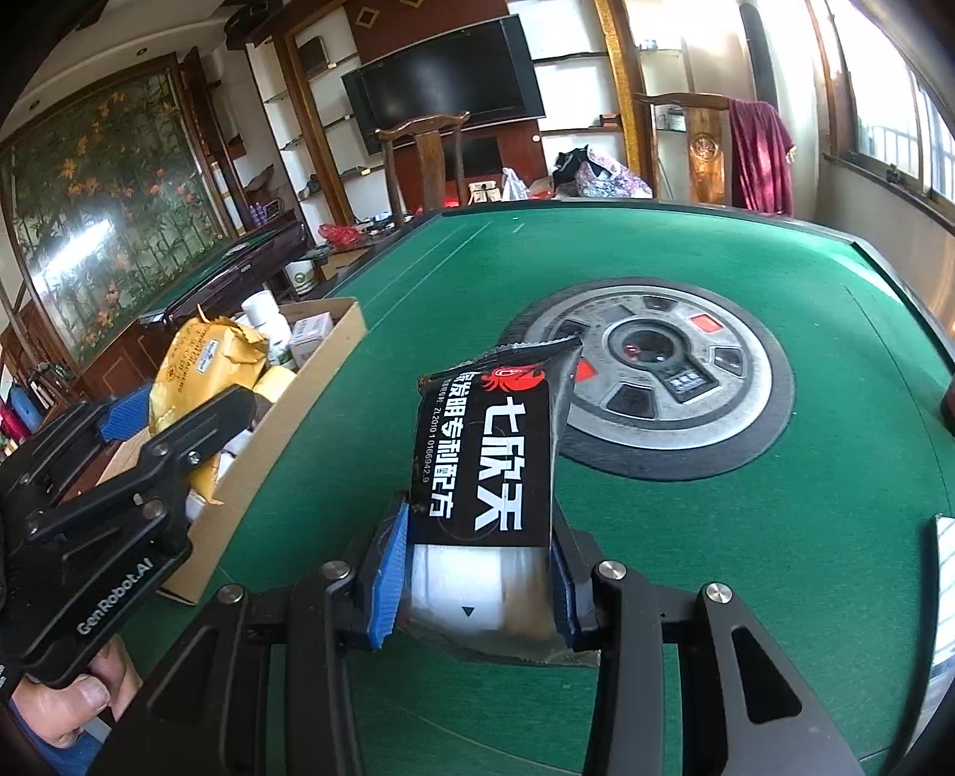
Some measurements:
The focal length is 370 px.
How broad is the black snack packet?
A. 0.16 m
B. 0.07 m
C. 0.05 m
D. 0.11 m

C.

Please compute the straight-line distance between the shallow cardboard box near (237, 489) and the black snack packet near (492, 416).
A. 0.13 m
B. 0.19 m
C. 0.08 m
D. 0.30 m

B.

What's the range from the camera to the shallow cardboard box near (237, 489)?
A. 0.21 m
B. 0.13 m

A.

